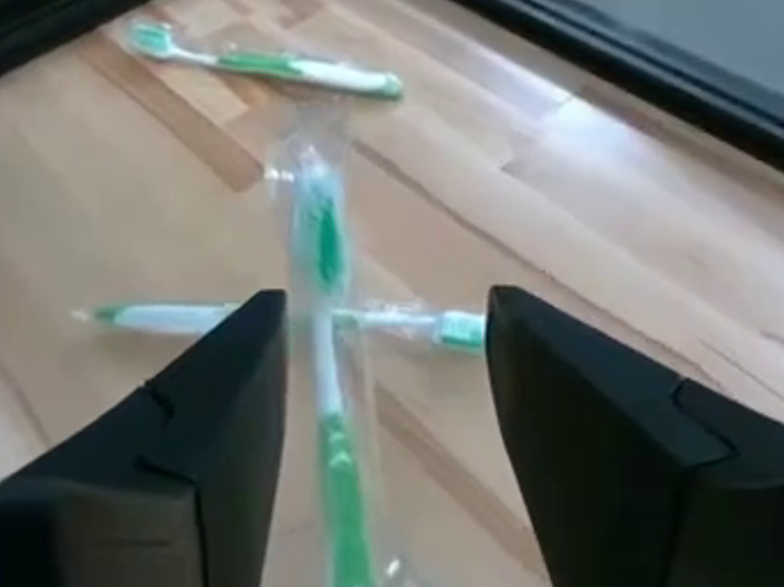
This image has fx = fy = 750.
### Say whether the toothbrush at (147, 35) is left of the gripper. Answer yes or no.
Yes.

